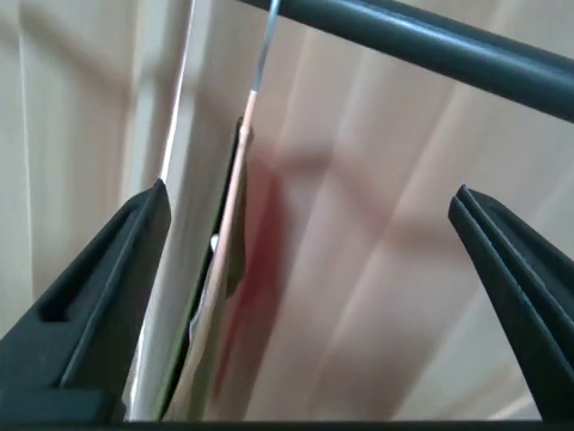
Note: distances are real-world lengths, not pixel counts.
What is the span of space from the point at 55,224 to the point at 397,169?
0.473 m

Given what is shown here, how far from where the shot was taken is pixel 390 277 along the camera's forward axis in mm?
418

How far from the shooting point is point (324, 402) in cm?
56.6

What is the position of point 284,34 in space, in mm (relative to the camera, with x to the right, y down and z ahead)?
(-2, -150, 318)

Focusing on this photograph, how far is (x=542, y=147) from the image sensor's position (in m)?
0.321

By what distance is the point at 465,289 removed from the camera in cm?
41.0

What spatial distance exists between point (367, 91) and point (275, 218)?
0.171 metres

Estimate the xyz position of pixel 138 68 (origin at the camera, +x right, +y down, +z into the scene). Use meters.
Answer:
(-0.146, -0.144, 0.376)

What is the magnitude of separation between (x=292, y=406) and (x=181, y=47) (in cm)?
52.0

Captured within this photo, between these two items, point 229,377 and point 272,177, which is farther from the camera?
point 229,377

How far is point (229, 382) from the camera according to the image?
0.622 m

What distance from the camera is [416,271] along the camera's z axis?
403 mm

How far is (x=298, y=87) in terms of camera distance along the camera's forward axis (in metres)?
0.349

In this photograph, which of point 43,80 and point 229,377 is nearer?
point 43,80

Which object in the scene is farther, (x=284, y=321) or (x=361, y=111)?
(x=284, y=321)

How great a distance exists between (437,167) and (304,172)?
0.435ft

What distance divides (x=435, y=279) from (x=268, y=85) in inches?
10.26

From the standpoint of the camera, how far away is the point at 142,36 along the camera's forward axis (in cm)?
35.3

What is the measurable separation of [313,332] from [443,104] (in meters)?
0.323

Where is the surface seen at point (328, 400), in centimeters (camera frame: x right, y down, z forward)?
(6.1, 27.2, 56.1)

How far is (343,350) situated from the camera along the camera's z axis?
0.498 meters
